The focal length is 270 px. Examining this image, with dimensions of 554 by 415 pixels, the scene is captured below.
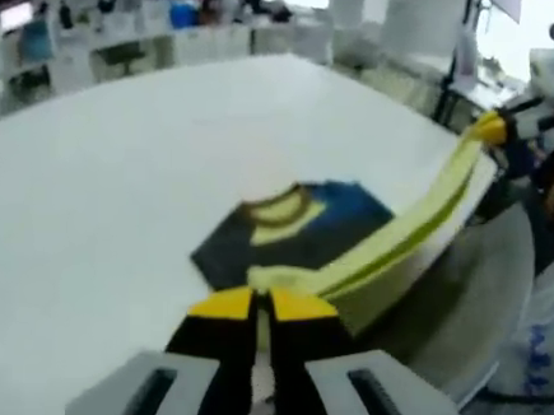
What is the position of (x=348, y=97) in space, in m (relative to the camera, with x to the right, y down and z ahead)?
(0.268, -0.397, 0.914)

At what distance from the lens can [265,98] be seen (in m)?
0.83

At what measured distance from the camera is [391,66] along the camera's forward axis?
4.08 m

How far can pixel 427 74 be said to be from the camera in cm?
199.5

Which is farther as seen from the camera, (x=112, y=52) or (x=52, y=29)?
(x=112, y=52)

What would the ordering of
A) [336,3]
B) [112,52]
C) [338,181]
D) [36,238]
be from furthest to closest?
[336,3]
[112,52]
[338,181]
[36,238]

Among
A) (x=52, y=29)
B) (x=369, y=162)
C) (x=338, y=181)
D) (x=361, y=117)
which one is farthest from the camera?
(x=52, y=29)

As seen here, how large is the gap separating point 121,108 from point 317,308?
2.838 ft

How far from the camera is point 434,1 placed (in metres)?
3.08

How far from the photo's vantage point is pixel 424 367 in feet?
0.94

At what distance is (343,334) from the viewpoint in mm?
81

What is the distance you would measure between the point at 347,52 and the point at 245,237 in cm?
377.8

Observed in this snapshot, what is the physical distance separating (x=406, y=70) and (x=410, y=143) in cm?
434.7

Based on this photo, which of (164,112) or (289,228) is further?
(164,112)

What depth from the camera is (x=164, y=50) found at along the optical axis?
87.11 inches

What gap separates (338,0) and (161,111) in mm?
4449

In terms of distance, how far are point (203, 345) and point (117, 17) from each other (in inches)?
100.85

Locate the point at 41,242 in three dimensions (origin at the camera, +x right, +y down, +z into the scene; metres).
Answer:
(-0.409, 0.078, 0.340)

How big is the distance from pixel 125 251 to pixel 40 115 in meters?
0.79

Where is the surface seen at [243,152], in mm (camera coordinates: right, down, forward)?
(-74, -123, 593)

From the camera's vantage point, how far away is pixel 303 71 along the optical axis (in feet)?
3.60

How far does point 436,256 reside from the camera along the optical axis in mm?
420

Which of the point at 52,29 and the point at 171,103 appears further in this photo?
the point at 52,29
